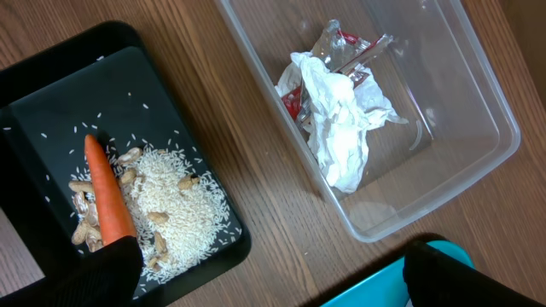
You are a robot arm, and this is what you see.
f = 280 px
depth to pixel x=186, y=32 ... 30.9cm
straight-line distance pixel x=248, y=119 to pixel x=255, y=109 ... 1.4cm
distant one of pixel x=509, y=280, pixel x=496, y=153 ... pixel x=509, y=280
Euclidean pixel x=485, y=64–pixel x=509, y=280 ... 30.0cm
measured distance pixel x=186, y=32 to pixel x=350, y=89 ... 19.2cm
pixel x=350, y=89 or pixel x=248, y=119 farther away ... pixel x=248, y=119
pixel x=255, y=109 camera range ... 32.0cm
